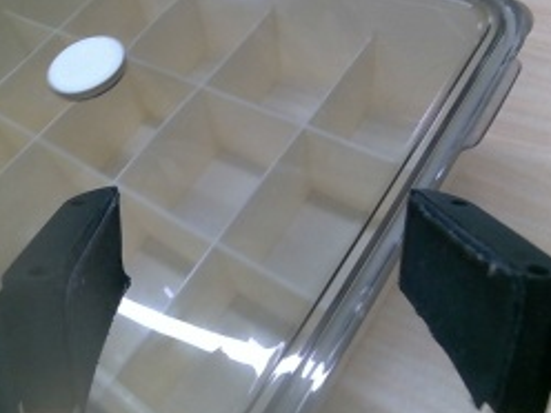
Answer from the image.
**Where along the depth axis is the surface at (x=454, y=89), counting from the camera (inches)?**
6.7 inches

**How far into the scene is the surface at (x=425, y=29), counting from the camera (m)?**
0.213 metres

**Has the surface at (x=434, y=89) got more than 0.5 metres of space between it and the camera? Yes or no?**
No

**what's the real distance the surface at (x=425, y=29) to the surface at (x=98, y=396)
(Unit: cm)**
19.0 centimetres

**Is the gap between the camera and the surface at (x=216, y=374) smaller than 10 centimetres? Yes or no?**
No

